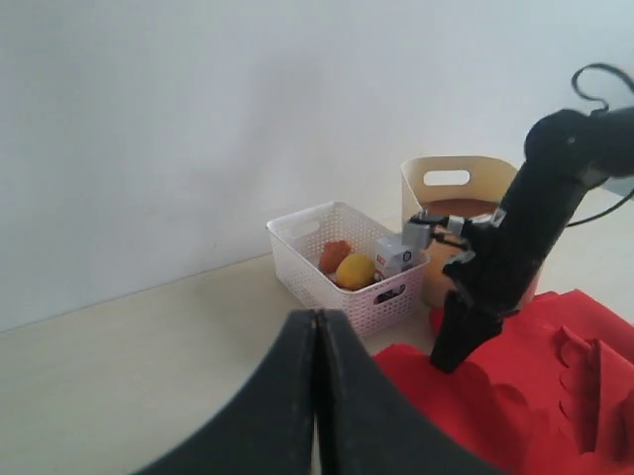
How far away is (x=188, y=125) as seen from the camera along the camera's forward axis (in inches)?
25.70

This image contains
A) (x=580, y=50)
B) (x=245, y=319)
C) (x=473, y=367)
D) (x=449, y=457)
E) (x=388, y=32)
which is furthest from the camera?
(x=580, y=50)

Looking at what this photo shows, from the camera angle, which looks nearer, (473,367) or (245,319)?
(473,367)

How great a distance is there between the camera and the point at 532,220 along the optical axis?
1.325ft

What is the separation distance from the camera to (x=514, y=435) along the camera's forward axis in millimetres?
460

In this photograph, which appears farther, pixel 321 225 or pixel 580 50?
pixel 580 50

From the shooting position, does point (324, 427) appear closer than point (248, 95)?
Yes

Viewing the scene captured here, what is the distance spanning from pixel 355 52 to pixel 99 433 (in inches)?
23.17

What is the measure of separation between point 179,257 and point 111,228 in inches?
4.45

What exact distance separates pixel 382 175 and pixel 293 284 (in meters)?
0.28

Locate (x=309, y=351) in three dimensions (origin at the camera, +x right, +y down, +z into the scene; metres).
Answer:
(-0.001, 0.026, 0.094)

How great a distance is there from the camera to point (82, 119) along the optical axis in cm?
58.7

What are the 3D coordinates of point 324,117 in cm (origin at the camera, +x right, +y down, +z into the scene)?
(1.3, -15.2, 75.2)

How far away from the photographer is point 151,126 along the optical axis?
0.63m

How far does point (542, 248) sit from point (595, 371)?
0.25 meters

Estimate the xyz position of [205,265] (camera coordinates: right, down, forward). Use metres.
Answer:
(-0.174, 0.079, 0.771)

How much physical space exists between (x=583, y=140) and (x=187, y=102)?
1.522 ft

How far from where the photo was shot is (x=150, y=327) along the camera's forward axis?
663mm

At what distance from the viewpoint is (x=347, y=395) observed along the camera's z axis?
0.259ft

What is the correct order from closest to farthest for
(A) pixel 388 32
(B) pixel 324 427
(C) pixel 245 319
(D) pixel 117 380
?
(B) pixel 324 427 < (D) pixel 117 380 < (C) pixel 245 319 < (A) pixel 388 32

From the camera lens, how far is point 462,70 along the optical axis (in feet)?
2.77

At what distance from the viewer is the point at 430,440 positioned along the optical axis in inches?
2.63

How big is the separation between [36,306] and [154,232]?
179 millimetres
